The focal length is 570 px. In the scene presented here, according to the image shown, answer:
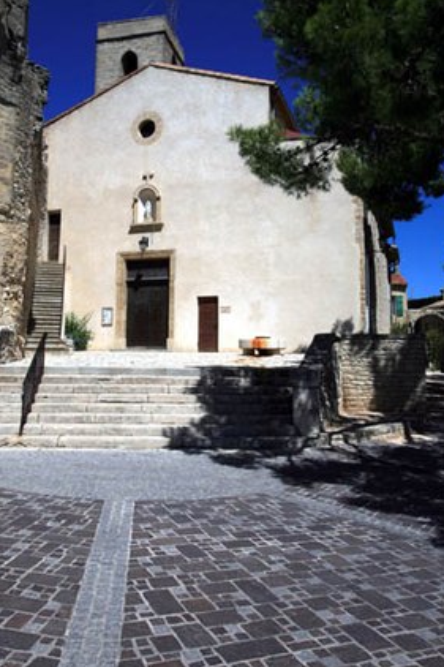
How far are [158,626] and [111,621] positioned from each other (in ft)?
0.79

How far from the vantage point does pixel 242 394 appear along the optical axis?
9.74 meters

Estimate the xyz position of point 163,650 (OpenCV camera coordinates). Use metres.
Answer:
(-0.26, 1.40, 2.68)

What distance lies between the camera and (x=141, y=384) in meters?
9.82

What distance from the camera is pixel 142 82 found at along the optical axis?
19099 mm

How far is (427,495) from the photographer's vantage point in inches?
220

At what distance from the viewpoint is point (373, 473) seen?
259 inches

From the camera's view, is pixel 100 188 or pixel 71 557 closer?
pixel 71 557

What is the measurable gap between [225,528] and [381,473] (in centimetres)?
279

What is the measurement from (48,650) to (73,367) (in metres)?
7.98

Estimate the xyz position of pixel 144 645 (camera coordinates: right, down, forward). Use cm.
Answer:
(-35, 140, 272)

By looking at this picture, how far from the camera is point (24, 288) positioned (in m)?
12.3

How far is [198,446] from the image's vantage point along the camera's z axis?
26.5 ft

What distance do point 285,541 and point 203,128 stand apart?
54.0ft

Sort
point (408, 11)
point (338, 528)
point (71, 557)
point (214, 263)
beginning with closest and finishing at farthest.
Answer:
point (71, 557)
point (338, 528)
point (408, 11)
point (214, 263)

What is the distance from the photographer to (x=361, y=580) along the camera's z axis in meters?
3.47

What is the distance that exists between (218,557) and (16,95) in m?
10.6

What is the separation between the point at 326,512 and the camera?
16.2ft

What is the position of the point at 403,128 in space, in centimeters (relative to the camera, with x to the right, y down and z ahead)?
(208, -234, 631)

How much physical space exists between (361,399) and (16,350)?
699 cm

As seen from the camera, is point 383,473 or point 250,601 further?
point 383,473

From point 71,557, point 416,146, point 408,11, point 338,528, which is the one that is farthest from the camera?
point 416,146

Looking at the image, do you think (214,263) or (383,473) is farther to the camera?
(214,263)
